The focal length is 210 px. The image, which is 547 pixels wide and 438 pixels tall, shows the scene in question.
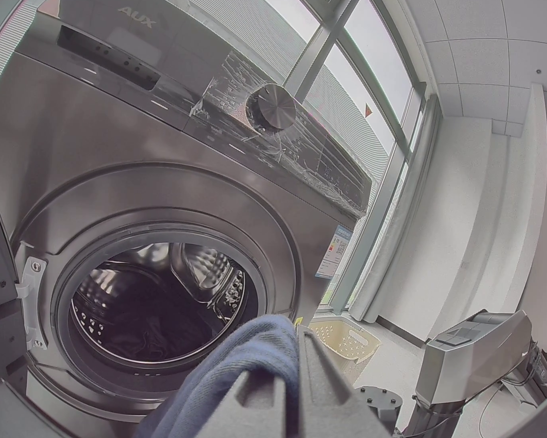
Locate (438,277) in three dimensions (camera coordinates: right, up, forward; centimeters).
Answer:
(174.1, -63.0, 178.1)

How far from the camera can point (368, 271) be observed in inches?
78.08

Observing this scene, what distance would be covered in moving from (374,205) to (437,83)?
5.666 feet

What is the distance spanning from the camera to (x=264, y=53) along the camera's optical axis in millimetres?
956

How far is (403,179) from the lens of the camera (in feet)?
6.698

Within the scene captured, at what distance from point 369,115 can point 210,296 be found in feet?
5.868

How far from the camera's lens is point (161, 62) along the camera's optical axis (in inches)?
6.16

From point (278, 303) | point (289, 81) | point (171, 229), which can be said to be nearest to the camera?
point (171, 229)

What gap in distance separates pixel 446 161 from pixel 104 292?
3.113 metres

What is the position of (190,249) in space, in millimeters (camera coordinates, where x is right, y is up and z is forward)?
(-222, -80, 535)

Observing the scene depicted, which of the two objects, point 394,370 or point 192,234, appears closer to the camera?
point 192,234

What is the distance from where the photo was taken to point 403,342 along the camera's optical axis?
1.709m

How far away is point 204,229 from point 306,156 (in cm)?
17.3

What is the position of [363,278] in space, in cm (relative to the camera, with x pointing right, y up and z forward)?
(93.7, -62.4, 201.4)

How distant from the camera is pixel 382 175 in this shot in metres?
1.944

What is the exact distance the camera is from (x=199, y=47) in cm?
17.5

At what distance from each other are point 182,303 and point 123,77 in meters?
0.498

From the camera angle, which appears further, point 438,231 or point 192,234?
point 438,231

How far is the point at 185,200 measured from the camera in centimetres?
23.0

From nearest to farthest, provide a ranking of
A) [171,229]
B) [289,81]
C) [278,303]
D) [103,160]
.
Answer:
[103,160]
[171,229]
[278,303]
[289,81]

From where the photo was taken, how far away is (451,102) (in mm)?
1859

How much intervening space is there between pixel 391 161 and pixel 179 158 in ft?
7.433

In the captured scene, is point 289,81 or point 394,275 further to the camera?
point 394,275
